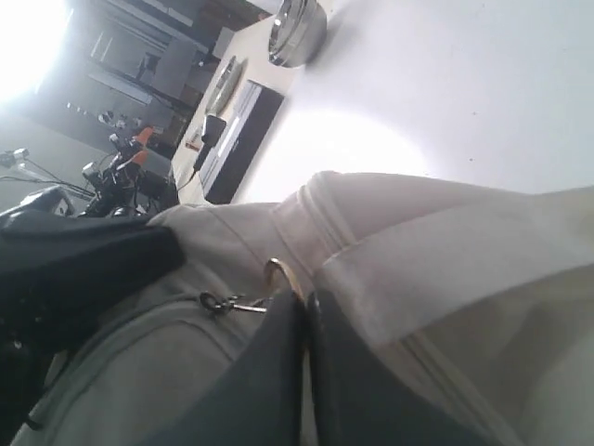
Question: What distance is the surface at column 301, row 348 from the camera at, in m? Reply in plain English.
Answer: It's 0.100 meters away.

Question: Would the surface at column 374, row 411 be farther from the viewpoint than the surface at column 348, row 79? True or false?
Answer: False

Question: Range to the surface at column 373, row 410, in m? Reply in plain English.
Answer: The depth is 0.067 meters.

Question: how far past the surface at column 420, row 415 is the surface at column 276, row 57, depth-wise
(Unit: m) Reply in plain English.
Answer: It's 0.780 meters deeper.

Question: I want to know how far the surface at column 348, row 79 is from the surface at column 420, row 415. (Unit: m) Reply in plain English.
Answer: 0.659 meters or so.

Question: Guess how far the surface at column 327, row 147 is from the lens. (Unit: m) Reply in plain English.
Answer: 0.641 meters, roughly.

